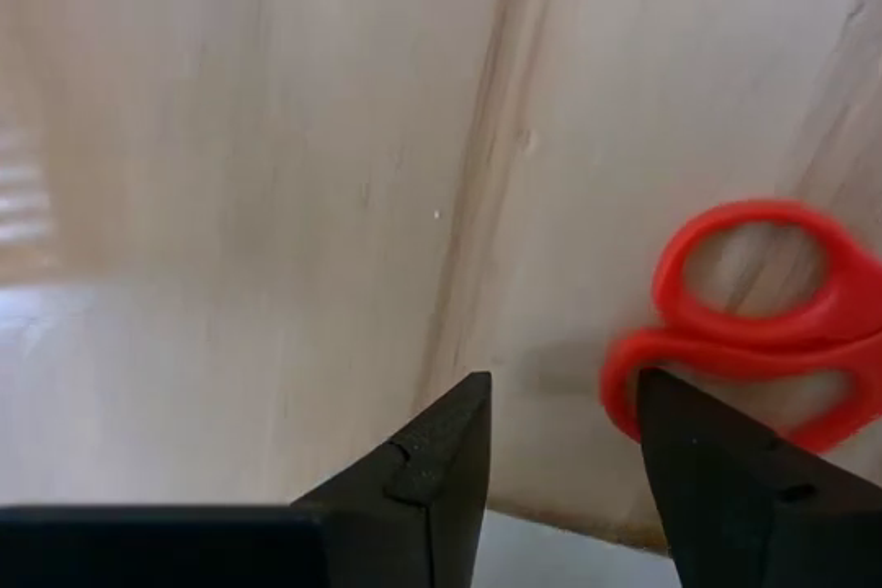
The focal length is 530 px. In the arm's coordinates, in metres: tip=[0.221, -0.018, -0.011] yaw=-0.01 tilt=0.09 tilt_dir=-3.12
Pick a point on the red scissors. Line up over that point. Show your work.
Red scissors: at (815, 351)
Spot straight below the gripper: (566, 377)
Offset right in the picture ≈ 0.048 m
Offset up in the picture ≈ 0.010 m
Picture right, in the arm's axes = (cos(yaw), sin(yaw)) = (cos(-0.01), sin(-0.01)) = (1.000, -0.010)
Picture up, in the arm's axes = (-sin(yaw), cos(yaw)) = (0.010, 1.000)
Move = offset right × picture right + offset up × picture up = 0.048 × (1.000, -0.010) + 0.010 × (0.010, 1.000) = (0.048, 0.010) m
Goal = tip + move = (0.221, -0.018) + (0.048, 0.010) = (0.269, -0.008) m
Length of the move = √(0.048² + 0.010²) = 0.049 m
Lined up before moving (within 0.02 m)? 0.049 ≥ 0.02, so no
